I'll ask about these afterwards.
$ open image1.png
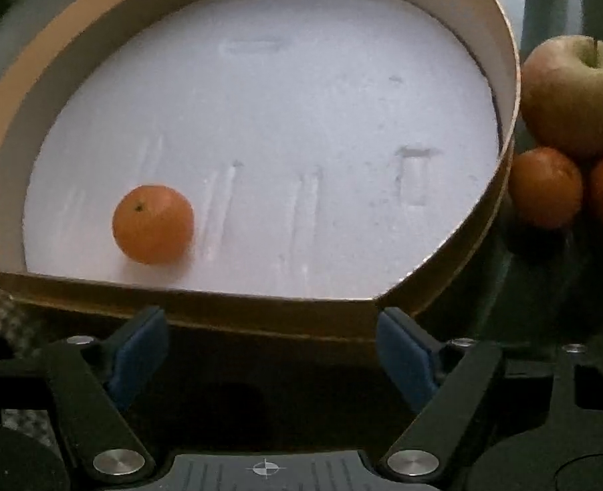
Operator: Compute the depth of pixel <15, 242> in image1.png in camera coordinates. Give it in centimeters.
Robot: roughly 33.0 centimeters
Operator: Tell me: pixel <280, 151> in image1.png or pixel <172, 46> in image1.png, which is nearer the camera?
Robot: pixel <280, 151> in image1.png
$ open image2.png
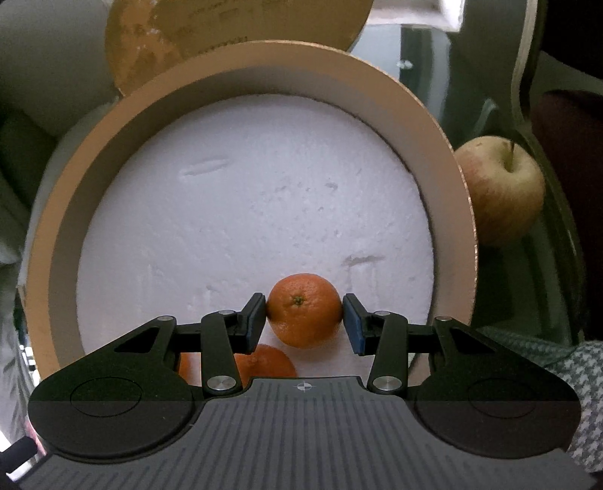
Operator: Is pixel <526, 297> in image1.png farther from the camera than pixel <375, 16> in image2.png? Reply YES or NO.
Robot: NO
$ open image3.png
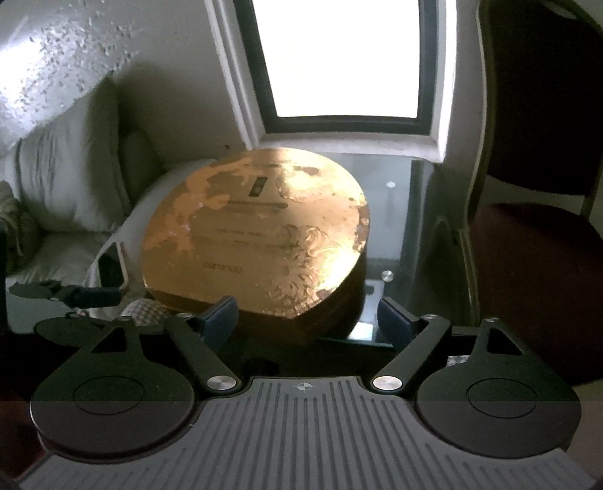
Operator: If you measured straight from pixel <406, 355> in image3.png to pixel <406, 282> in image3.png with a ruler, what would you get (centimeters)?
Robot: roughly 39.0 centimeters
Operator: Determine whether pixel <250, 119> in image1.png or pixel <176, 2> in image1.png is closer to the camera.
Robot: pixel <250, 119> in image1.png
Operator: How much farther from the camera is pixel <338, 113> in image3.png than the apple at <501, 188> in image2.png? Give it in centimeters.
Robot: 59.7 centimeters
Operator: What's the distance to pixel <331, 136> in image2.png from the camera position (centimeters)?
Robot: roughly 22.6 centimeters
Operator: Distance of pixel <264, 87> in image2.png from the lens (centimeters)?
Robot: roughly 24.3 centimeters
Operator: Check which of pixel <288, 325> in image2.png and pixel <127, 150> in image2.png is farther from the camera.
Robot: pixel <127, 150> in image2.png
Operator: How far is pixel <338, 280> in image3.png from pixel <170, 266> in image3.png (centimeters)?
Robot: roughly 24.0 centimeters
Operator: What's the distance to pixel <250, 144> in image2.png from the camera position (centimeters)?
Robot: roughly 24.1 centimeters
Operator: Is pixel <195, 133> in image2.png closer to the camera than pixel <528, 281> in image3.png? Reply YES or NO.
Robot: YES
